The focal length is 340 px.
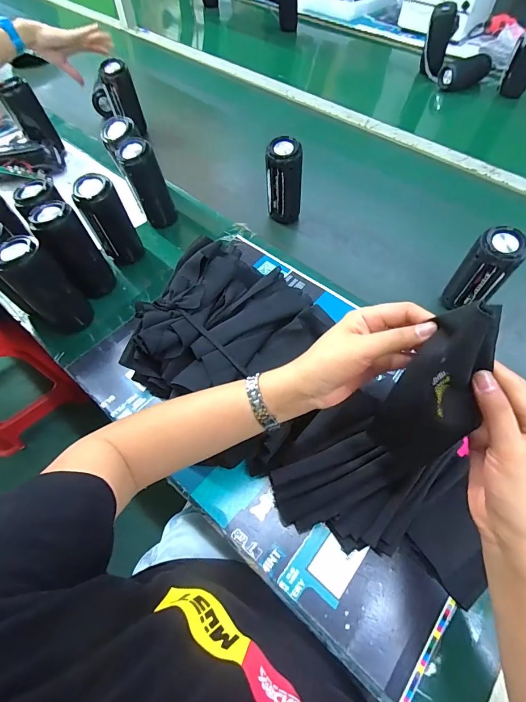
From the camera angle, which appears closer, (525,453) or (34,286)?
(525,453)

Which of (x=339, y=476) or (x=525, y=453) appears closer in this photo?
(x=525, y=453)

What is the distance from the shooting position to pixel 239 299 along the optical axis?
0.47 m

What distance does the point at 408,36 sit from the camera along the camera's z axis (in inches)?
42.17

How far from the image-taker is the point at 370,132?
82.3 cm

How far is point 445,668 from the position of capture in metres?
0.34

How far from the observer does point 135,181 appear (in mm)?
577

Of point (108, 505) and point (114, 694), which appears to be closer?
point (114, 694)

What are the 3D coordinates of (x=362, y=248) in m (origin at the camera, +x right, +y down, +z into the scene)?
(0.191, -0.197, 0.653)

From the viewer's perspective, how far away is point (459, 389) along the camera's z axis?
27.5 centimetres

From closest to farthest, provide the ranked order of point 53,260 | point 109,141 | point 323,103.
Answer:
point 53,260, point 109,141, point 323,103

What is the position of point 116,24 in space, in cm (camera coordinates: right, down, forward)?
(-46.5, -104.0, 108.9)

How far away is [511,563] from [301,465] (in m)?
0.20

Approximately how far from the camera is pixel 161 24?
5.067 ft

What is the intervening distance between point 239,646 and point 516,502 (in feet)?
0.71

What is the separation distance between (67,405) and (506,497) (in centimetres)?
117.1

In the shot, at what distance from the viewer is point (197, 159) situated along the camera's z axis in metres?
0.83

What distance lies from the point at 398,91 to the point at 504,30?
30.6 centimetres

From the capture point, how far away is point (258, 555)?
1.256 ft

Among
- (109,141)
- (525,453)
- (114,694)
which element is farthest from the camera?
(109,141)

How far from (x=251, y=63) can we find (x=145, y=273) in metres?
1.20

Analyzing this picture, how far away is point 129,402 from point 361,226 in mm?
533

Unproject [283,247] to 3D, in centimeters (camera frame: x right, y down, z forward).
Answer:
(4.0, -19.3, 63.9)
